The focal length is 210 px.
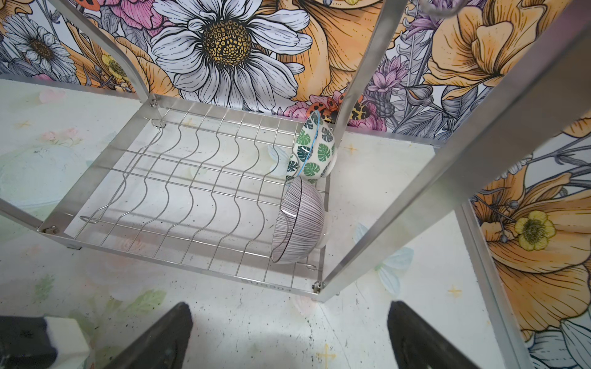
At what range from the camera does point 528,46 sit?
0.36 meters

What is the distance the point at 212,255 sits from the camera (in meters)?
0.33

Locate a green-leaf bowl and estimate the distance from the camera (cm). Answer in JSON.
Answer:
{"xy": [314, 150], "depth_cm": 28.7}

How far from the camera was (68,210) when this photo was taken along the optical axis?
290mm

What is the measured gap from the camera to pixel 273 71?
17.78 inches

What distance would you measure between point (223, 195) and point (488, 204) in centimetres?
55.1

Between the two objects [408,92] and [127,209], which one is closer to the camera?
[127,209]

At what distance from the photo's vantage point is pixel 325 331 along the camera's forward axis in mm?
289

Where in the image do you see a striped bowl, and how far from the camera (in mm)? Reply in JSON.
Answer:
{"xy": [299, 223], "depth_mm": 226}

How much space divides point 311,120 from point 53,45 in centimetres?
61.7

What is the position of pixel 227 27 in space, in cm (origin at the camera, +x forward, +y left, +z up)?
(39.6, 11.8, 30.2)

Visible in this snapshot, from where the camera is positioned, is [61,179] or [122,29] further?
[122,29]

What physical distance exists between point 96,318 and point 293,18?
53.4 cm

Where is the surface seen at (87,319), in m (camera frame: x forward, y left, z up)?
(0.275, 0.270, -0.154)

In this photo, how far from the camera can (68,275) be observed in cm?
29.9

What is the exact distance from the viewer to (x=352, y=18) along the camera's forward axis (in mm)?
364

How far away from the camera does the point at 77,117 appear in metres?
0.46

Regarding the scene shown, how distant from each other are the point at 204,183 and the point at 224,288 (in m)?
0.19

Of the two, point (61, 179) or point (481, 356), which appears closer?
point (481, 356)
